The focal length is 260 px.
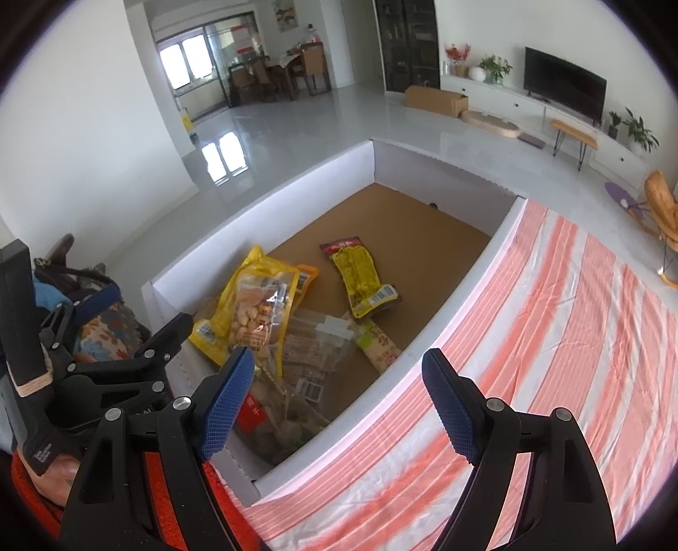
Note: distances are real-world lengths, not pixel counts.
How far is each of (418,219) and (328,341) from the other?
0.833ft

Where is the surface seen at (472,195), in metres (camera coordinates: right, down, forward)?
(0.207, -0.129, 0.346)

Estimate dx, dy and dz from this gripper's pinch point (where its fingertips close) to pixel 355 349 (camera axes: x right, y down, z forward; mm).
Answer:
(21, 39, 154)

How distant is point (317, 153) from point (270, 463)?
1992 mm

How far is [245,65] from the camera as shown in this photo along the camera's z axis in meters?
3.157

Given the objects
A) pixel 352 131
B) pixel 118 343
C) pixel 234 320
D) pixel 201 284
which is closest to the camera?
pixel 234 320

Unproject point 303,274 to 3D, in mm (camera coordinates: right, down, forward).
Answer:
(-44, -9, 354)

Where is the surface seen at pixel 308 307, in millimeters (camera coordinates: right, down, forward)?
(-35, 34, 332)

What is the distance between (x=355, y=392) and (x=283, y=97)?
433.8cm

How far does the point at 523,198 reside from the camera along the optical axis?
279 millimetres

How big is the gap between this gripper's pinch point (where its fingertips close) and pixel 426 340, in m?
0.095

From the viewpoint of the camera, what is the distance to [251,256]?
0.325m

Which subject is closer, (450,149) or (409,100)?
(450,149)

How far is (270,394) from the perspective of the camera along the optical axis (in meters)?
0.214

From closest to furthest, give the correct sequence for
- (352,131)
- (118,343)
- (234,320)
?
1. (234,320)
2. (118,343)
3. (352,131)

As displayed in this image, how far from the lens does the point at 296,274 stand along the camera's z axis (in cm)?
28.6

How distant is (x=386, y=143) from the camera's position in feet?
1.390

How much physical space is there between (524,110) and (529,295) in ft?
8.213

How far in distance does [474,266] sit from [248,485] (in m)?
0.266

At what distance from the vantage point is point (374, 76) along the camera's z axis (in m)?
3.114

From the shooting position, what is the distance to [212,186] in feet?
5.831

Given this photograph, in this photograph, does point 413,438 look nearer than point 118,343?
Yes

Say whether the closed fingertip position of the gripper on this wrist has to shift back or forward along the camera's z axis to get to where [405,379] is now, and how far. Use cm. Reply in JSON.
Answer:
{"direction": "forward", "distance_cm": 5.3}

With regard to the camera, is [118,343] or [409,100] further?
[409,100]

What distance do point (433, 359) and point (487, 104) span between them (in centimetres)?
286.7

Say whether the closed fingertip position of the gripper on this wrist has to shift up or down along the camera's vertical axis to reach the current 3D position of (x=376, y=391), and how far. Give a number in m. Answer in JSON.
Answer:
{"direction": "down", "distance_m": 0.043}

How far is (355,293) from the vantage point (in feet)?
1.045
